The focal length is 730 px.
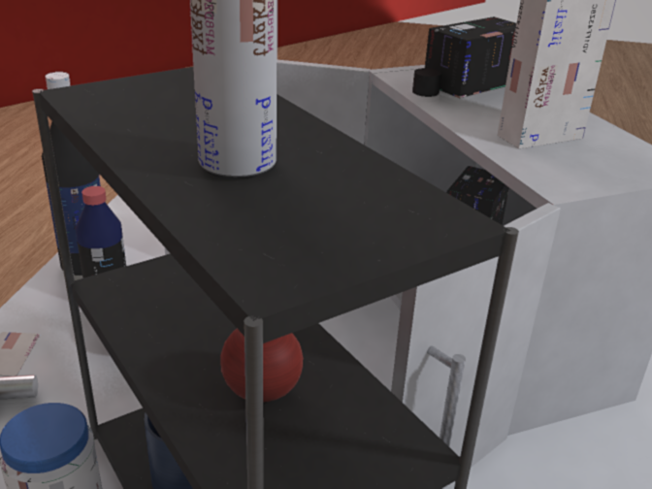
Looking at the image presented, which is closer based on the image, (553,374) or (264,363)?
(264,363)

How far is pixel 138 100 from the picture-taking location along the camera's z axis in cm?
60.5

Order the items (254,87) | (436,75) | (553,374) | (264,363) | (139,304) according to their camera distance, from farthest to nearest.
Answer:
(436,75), (553,374), (139,304), (264,363), (254,87)

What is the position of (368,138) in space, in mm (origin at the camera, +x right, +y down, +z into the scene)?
(62, -156, 1075)

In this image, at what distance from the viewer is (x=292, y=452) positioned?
54.0 cm

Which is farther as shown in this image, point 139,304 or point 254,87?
point 139,304

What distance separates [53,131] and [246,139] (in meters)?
0.64

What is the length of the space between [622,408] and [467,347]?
1.121ft

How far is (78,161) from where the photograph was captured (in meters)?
1.01

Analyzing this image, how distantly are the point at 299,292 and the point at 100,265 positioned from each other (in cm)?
68.1

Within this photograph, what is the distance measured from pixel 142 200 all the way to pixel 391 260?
0.16 meters

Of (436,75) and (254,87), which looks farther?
(436,75)

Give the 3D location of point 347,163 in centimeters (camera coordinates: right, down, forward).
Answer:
(1.5, -5.7, 51.3)

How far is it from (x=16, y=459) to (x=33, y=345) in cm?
36.5

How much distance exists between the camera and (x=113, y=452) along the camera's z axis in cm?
78.6

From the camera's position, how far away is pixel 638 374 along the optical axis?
894 millimetres

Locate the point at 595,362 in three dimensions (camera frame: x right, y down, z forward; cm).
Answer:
(31.0, 13.6, 84.9)

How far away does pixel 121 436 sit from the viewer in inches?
31.79

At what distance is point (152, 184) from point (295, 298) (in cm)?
15.6

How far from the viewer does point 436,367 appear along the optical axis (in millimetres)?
653

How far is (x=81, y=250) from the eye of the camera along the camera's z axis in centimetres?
98.3

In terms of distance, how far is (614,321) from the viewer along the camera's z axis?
82.4cm

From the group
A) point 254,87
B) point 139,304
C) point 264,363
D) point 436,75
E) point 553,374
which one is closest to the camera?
point 254,87
